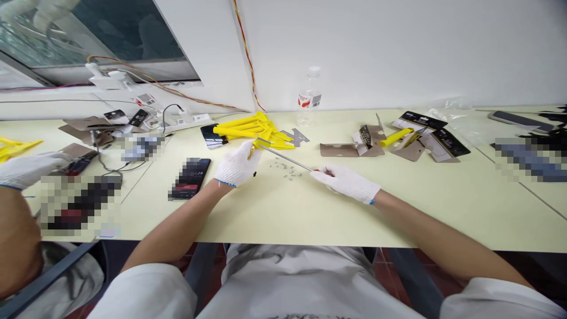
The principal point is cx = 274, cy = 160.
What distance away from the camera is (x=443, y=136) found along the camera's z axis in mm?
399

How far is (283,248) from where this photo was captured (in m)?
0.355

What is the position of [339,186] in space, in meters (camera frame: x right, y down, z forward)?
(0.132, 0.070, 0.285)

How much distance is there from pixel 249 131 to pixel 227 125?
0.081 meters

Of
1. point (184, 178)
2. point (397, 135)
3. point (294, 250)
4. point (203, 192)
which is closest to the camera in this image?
point (203, 192)

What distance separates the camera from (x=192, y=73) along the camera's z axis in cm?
57.1

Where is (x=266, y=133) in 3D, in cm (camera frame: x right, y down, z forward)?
(-2.8, -12.3, 49.6)

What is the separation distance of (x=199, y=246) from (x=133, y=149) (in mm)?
478

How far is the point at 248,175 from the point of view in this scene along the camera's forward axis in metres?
0.320

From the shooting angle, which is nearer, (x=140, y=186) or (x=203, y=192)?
(x=203, y=192)

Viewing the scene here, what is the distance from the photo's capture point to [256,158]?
34.3cm

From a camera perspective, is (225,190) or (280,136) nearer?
(225,190)

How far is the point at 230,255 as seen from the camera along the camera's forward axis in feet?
1.448

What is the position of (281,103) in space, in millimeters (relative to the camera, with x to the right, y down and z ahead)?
(28, -319, 598)

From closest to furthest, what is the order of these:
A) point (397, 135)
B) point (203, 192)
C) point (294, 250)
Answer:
1. point (203, 192)
2. point (294, 250)
3. point (397, 135)

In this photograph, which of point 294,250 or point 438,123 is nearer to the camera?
point 294,250

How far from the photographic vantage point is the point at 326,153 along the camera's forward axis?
1.458ft

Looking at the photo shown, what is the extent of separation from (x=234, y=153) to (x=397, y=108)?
735mm

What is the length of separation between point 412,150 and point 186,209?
2.135 feet

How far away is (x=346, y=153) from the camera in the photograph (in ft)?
1.453

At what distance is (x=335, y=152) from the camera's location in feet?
1.471

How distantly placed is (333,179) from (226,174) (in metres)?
0.227

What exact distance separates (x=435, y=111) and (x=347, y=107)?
29.1 centimetres
